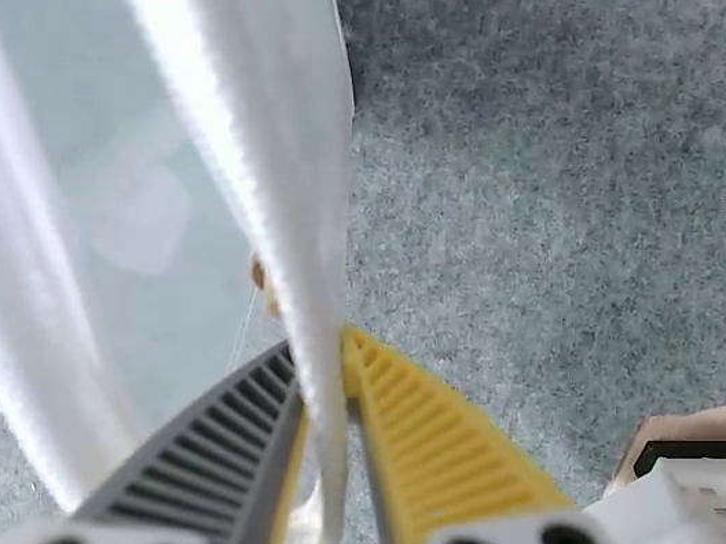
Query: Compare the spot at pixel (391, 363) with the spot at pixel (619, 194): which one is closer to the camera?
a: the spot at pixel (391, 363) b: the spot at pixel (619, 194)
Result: a
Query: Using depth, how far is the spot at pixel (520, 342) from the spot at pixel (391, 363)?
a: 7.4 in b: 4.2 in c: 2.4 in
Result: a
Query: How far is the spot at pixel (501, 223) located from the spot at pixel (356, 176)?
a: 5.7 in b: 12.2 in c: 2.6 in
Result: c
